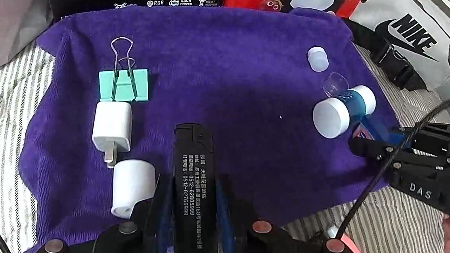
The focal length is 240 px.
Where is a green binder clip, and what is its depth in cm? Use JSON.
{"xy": [127, 85], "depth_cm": 19.6}
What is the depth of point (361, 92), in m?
0.20
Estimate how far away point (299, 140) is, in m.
0.20
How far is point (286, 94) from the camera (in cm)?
23.1
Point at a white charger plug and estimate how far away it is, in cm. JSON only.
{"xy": [114, 116], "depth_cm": 16.4}
